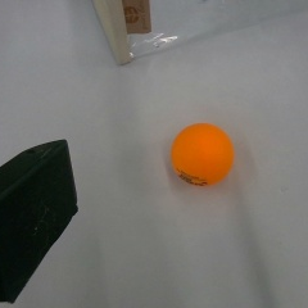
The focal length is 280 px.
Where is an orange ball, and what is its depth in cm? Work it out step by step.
Pixel: (203, 154)
Edges: (171, 154), (233, 154)
Span in pixels = 233 - 171 = 62 px
True span: about 3.7 cm
Depth = focal length * true span / span in pixels = 280 * 3.7 / 62 = 16.7 cm
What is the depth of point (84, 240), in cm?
18.4
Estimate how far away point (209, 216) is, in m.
0.186
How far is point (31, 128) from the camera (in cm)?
20.9
